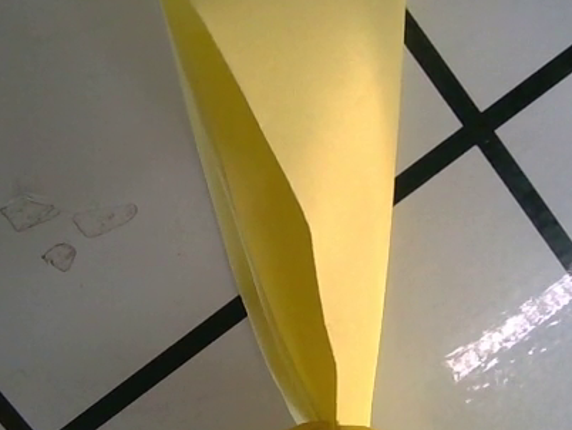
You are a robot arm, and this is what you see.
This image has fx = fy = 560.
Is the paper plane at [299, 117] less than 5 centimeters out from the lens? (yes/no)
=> no
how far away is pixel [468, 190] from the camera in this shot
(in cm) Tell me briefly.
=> Pixel [468, 190] has a depth from the camera of 10.0 centimeters.
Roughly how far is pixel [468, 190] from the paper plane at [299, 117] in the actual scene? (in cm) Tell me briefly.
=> The straight-line distance between pixel [468, 190] and the paper plane at [299, 117] is 3.3 centimeters.
